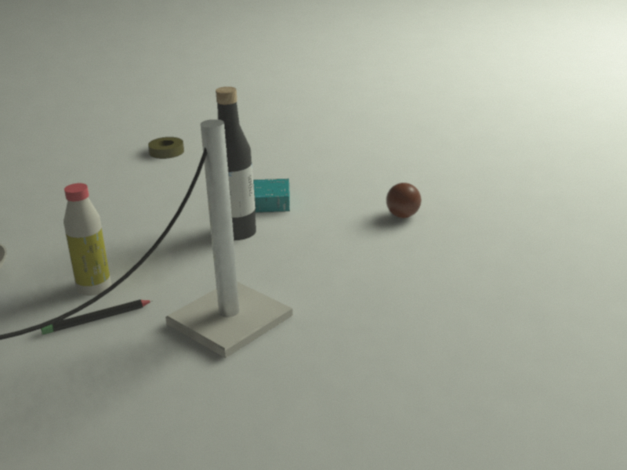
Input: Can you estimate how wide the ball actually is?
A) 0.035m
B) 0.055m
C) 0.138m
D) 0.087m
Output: B) 0.055m
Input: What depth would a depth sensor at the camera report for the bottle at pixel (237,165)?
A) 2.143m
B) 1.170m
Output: B) 1.170m
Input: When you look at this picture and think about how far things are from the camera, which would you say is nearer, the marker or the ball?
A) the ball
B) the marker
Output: B) the marker
